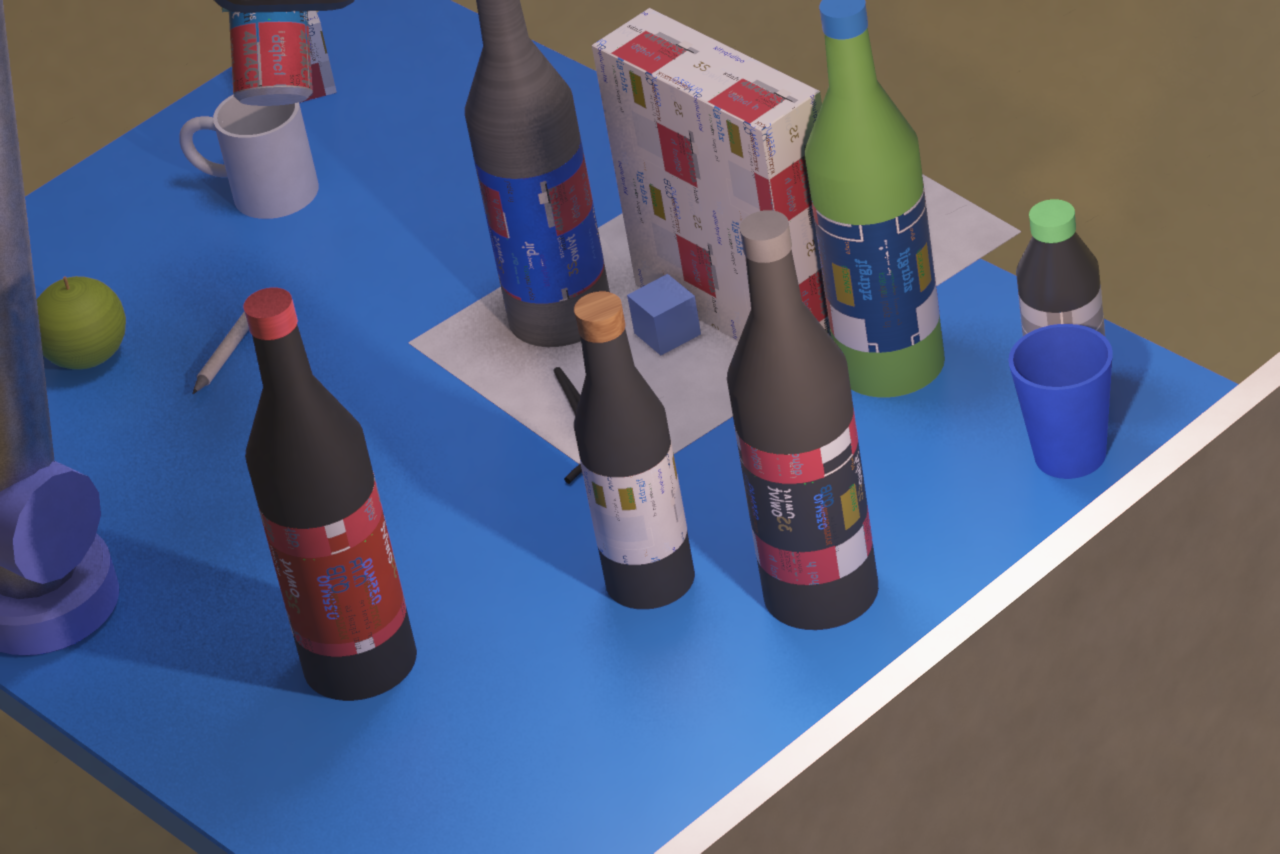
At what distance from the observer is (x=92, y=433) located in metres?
2.876

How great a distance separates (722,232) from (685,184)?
42 mm

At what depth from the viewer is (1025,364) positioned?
267.7 centimetres

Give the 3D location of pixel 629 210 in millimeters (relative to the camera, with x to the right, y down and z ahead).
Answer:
(-7, -154, 2866)

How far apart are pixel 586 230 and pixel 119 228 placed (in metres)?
0.427

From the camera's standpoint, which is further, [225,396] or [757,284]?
[225,396]

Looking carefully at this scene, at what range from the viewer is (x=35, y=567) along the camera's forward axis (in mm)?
2652

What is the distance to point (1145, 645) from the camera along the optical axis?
2.441m

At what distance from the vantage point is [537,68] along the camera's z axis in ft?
9.029

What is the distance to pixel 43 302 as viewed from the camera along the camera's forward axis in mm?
2905

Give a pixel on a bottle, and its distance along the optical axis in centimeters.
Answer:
(871, 220), 268.2 centimeters

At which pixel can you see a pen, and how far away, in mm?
(221, 353), 2910 mm

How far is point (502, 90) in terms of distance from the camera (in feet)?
9.017

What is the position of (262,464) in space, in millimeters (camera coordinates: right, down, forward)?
(-235, 23, 2510)

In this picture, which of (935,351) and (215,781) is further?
(935,351)

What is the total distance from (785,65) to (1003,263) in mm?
430

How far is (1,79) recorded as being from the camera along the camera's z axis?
250.2cm

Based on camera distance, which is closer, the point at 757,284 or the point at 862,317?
the point at 757,284

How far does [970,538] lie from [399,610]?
0.379 metres
